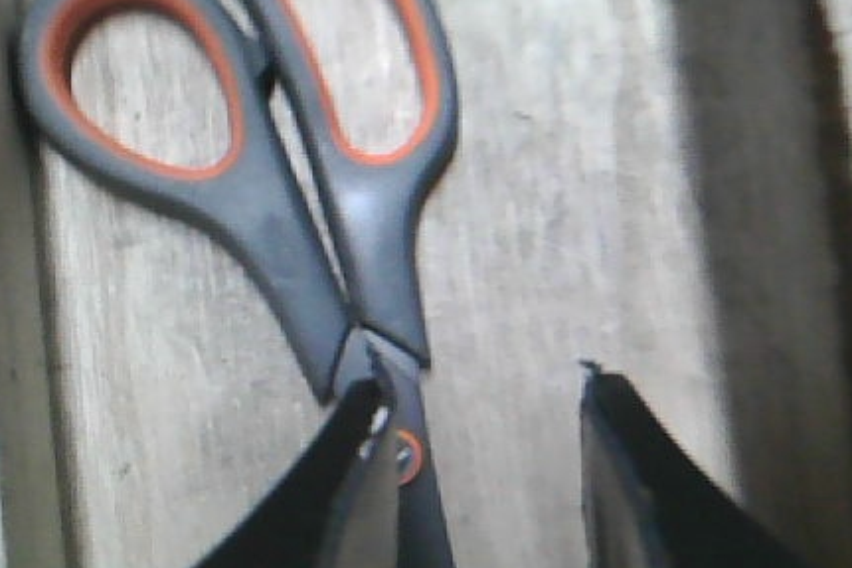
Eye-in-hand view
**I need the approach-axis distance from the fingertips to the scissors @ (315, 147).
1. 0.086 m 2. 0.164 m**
1

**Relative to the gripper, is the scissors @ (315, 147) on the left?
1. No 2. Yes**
2

